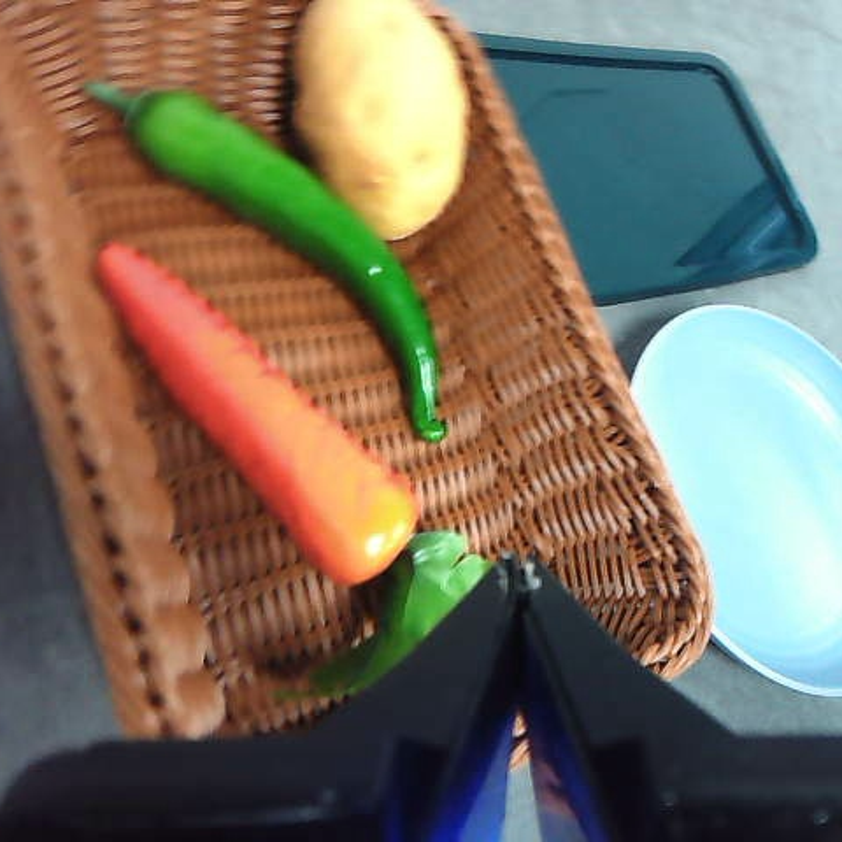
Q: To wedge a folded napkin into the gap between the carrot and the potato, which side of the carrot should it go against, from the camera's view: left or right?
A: right
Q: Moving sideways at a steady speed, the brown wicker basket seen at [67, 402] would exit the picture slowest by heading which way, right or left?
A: right
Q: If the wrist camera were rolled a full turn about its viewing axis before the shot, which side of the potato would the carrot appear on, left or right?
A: left
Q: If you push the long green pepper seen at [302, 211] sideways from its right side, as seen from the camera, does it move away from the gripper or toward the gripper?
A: away from the gripper
